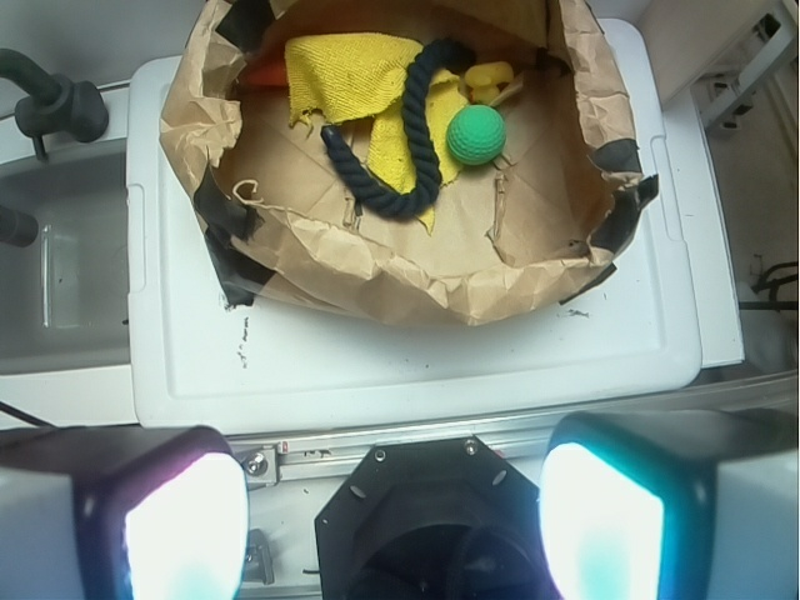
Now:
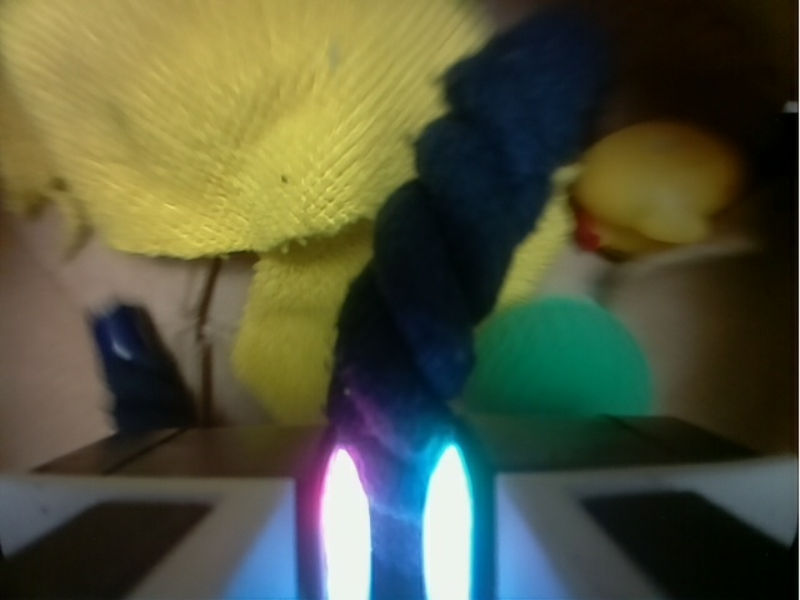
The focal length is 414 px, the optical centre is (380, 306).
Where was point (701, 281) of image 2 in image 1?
[532, 113]
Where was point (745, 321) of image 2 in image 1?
[556, 123]
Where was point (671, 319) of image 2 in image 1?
[524, 130]
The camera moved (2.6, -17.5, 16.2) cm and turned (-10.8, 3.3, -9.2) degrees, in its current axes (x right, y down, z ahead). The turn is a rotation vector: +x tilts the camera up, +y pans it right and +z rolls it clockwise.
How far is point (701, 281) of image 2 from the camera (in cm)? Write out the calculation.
Same point in image 1: (532, 113)
Lens distortion: too large to triangulate
Depth by eye ≈ 12.1 cm
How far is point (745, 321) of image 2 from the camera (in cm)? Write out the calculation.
Same point in image 1: (556, 123)
Lens distortion: too large to triangulate
Depth by eye ≈ 11.9 cm
